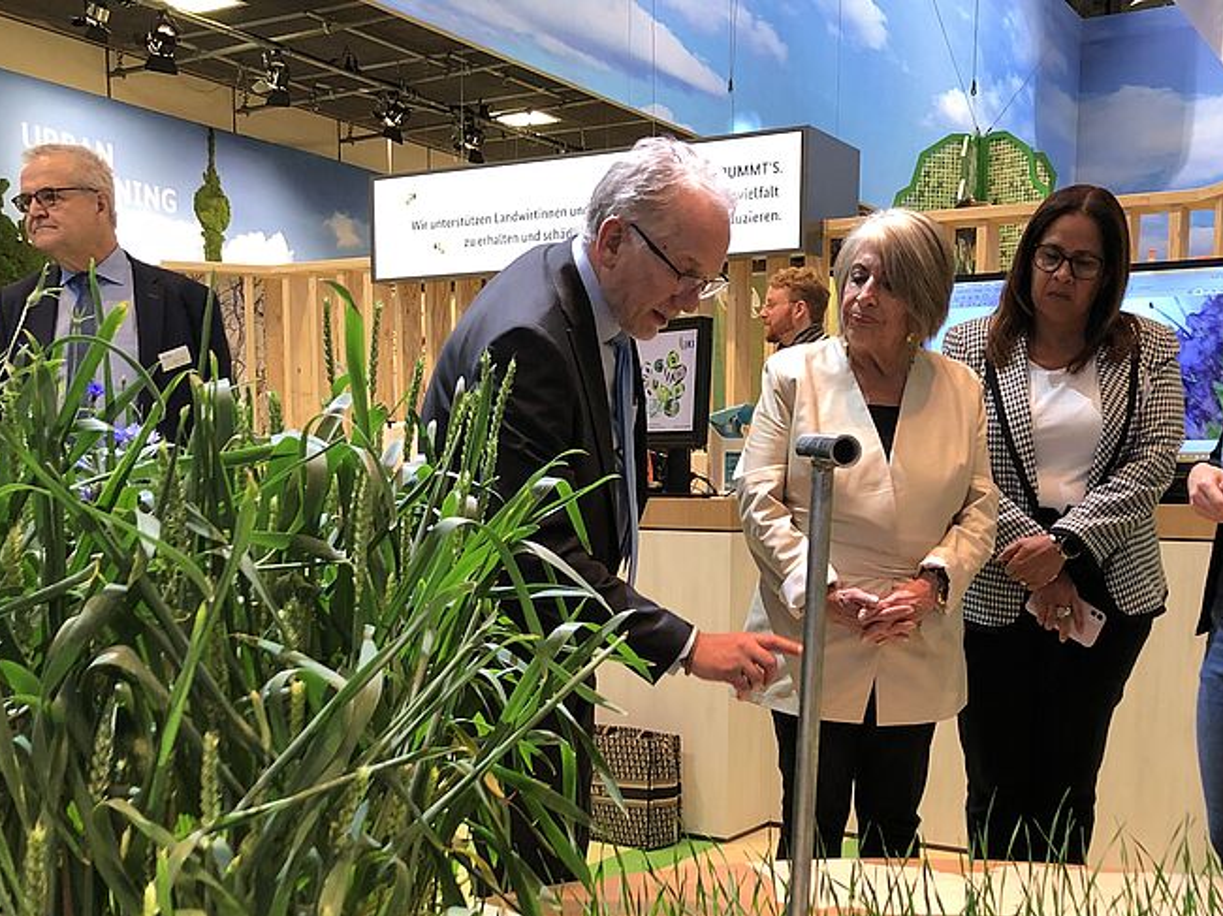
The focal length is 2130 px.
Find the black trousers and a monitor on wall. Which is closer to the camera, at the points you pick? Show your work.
Black trousers: at (1039, 734), depth ≈ 370.1 cm
Monitor on wall: at (1182, 309), depth ≈ 477.9 cm
Depths: 370.1 < 477.9
Closer: black trousers
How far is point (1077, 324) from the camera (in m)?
3.691
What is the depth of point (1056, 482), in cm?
372.8
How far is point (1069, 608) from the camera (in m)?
3.632
